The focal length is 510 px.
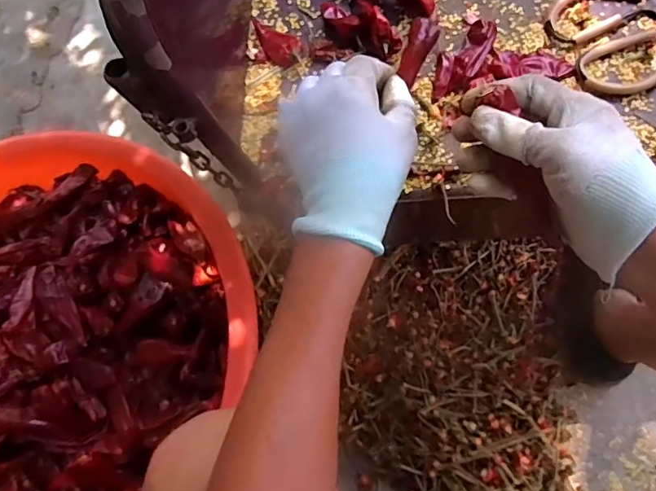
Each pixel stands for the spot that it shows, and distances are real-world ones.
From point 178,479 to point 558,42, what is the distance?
17.54 inches

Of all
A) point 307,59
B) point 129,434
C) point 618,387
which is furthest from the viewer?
point 618,387

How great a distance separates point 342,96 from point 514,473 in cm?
56.2

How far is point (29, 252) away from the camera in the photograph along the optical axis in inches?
27.68

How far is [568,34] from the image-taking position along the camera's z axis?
1.376 feet

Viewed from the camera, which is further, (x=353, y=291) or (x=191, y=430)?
(x=191, y=430)

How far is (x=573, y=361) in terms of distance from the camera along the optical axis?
73.6cm

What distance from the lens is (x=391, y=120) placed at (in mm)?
331

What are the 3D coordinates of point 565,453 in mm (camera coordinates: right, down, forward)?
(332, 288, 702)

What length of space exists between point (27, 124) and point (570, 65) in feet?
3.214

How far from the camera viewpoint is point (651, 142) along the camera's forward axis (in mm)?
378

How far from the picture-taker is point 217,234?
0.657 metres

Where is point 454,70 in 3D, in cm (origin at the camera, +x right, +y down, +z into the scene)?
(11.1, -15.4, 42.1)

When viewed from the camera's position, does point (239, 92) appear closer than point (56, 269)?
Yes

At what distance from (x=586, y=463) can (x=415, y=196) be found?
1.739 ft

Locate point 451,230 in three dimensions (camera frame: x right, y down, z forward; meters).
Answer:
(0.186, -0.024, 0.739)

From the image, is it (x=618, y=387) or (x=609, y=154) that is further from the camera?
(x=618, y=387)

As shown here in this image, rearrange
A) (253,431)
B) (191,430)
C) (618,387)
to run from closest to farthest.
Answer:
(253,431) < (191,430) < (618,387)

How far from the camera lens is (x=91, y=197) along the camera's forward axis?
28.31 inches

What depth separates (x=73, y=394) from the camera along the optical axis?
66.2 cm

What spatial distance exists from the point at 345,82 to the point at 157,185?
475 mm

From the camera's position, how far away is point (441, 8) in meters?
0.454

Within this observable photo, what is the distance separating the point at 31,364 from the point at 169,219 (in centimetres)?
22.2
